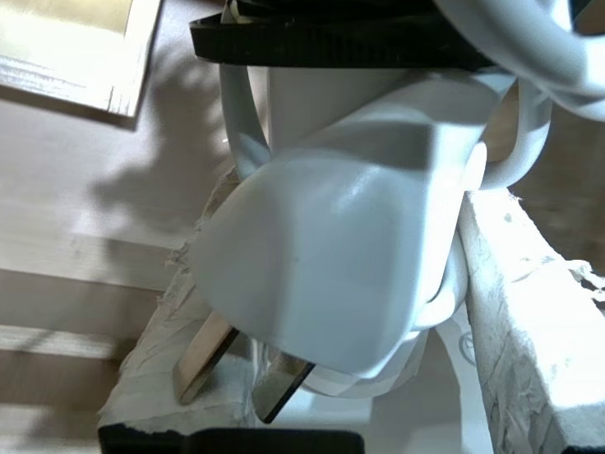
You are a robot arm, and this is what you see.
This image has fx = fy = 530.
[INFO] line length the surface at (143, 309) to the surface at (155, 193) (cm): 10.9
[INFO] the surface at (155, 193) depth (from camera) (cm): 51.1
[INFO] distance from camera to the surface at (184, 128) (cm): 50.8
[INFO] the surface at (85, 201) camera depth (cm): 49.2
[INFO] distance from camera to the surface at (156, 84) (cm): 49.3
